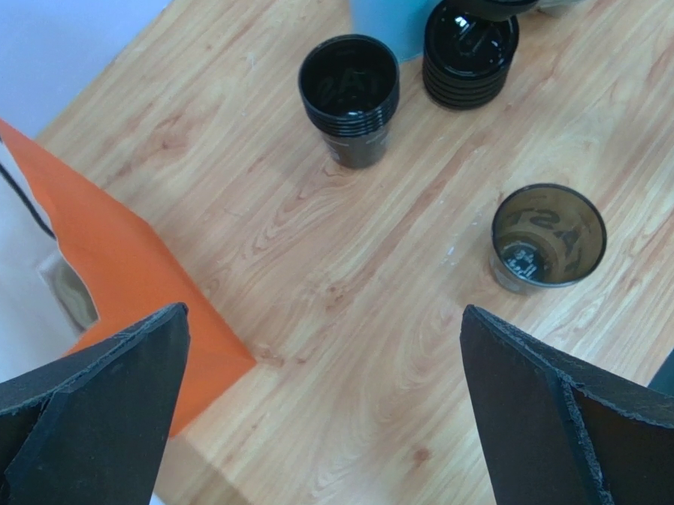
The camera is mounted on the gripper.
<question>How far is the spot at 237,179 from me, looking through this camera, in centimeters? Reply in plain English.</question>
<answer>Close to 55.1cm.</answer>
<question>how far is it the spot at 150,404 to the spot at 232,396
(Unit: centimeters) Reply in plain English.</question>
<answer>Roughly 38.2cm.</answer>
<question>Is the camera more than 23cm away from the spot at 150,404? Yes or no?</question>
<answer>No</answer>
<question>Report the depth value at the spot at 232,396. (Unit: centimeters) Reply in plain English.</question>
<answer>Estimated at 47.8cm.</answer>
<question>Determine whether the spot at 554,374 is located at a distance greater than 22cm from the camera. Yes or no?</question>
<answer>No</answer>
